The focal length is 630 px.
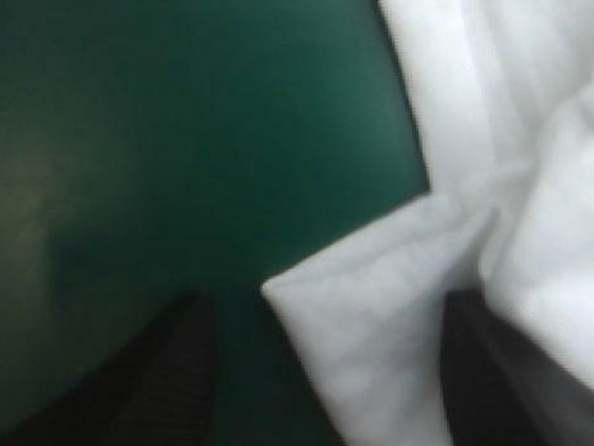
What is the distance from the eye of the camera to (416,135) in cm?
11.5

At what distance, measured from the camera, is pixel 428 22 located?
10.7 centimetres

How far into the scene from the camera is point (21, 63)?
0.113 m

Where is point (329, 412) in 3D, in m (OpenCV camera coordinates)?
(0.007, 0.037, 0.128)

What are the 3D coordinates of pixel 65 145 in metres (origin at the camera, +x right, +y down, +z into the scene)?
(-0.042, -0.014, 0.117)

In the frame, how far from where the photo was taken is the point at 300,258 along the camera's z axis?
4.80 inches

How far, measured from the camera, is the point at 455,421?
112mm

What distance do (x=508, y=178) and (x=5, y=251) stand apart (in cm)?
9.4

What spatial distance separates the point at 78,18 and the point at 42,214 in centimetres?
3.7

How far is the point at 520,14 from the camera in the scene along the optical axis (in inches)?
4.18

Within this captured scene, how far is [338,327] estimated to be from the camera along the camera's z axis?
12.1 centimetres

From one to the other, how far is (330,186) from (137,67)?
0.134 ft

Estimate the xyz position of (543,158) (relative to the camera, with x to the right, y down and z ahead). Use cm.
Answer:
(4.4, -1.2, 11.2)

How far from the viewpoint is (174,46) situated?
0.111 metres

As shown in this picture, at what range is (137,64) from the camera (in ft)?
0.367

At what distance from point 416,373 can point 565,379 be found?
0.043 m
